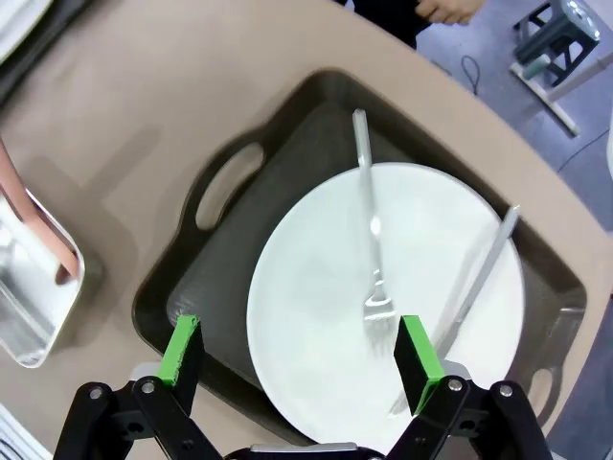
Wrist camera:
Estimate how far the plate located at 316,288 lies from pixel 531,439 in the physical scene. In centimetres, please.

22.1 centimetres

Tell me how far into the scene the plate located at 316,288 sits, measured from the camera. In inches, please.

11.1 inches

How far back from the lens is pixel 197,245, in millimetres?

284 millimetres

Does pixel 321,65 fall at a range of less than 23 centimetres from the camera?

No

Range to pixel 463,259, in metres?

0.293 metres

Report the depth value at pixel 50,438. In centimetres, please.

25.0 centimetres

